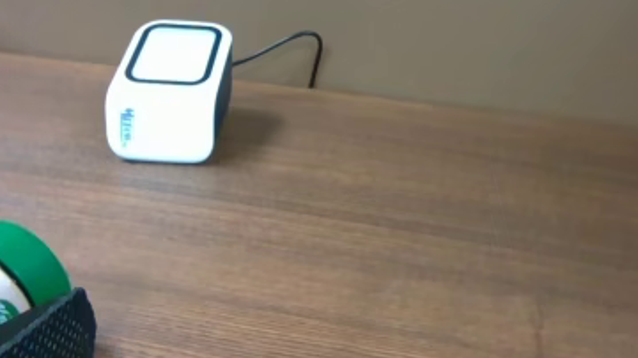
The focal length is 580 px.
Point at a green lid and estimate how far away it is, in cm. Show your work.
Position in the image: (4, 240)
Edges: (7, 272), (34, 235)
Size in the image = sqrt((34 - 7)^2 + (272 - 235)^2) = 46 px
True size ≈ 2.2 cm
Distance = focal length * true size / size in the image = 580 * 2.2 / 46 = 27.7 cm
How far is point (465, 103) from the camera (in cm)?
63.5
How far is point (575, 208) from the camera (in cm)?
47.0
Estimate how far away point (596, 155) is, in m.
0.55
